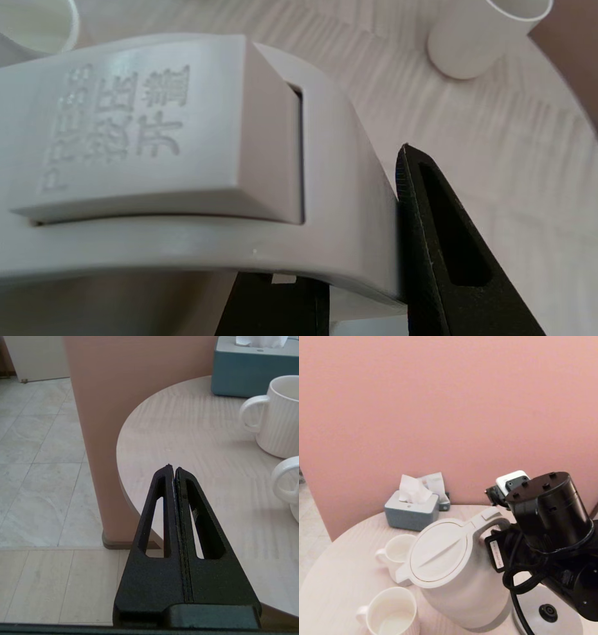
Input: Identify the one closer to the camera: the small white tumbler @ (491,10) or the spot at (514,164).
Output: the small white tumbler @ (491,10)
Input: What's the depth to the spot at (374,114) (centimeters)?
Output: 39 cm
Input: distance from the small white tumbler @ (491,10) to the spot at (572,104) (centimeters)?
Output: 18 cm
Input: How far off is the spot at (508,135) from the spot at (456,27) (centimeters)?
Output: 12 cm
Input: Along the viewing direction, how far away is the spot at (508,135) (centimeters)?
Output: 40 cm
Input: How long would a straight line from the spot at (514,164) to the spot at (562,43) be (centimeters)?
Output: 27 cm
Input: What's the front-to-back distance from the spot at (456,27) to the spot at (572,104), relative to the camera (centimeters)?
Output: 6 cm
